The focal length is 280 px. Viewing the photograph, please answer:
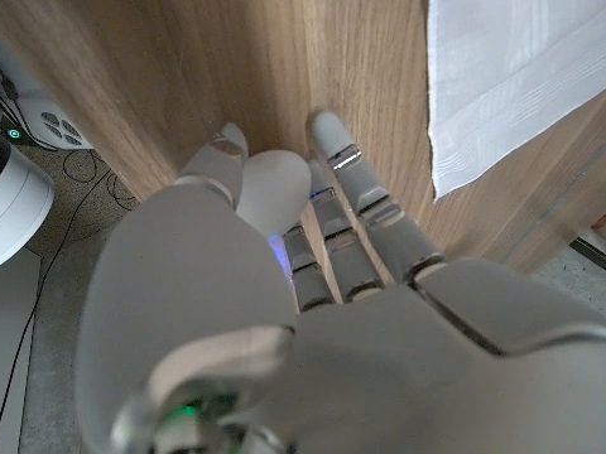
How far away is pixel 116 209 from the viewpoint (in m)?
1.07

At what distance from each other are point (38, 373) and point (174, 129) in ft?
4.05

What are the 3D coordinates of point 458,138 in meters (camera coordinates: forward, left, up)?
(0.240, -0.116, 0.062)

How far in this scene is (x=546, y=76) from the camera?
24.0 centimetres

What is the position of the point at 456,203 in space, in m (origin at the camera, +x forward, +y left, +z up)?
(0.337, -0.161, 0.023)

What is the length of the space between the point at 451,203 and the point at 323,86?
0.23 meters

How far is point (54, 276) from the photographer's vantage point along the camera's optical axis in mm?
1024

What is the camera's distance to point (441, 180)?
28.1 cm

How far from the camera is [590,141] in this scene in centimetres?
37.5

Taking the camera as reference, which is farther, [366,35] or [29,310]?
[29,310]

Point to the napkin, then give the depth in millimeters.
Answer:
(542, 77), 239 millimeters

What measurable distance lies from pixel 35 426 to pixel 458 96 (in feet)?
4.22

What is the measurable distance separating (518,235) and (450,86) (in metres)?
0.44

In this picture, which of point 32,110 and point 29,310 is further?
point 29,310

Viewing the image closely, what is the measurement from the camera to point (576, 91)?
0.28 metres

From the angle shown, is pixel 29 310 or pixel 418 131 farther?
pixel 29 310

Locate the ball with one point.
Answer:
[277,189]

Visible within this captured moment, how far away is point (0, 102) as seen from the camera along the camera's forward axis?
1.713 ft

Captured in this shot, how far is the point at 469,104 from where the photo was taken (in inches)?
8.48
